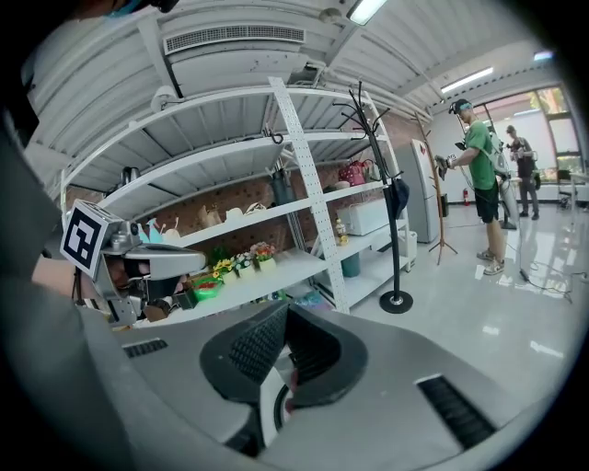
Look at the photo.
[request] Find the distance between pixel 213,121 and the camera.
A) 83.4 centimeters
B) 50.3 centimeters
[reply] A)
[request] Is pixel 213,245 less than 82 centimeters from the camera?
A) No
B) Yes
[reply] A)
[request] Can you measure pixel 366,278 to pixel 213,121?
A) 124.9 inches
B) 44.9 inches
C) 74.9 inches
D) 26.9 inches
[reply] C)
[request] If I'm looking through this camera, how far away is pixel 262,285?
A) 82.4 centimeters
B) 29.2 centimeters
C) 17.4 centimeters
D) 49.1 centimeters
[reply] A)
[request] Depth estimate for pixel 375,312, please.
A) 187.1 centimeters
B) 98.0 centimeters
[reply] B)
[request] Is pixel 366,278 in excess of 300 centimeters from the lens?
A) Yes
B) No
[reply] B)
